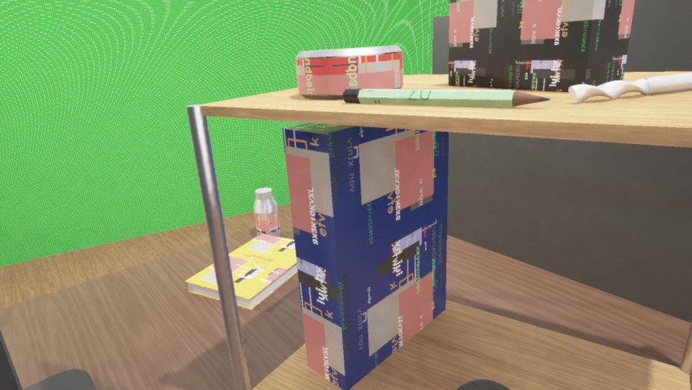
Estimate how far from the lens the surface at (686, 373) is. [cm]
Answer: 43.1 centimeters
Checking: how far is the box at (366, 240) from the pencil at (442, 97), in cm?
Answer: 18.7 centimeters
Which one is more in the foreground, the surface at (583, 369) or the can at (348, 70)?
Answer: the can at (348, 70)
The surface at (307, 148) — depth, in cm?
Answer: 37.2 centimeters
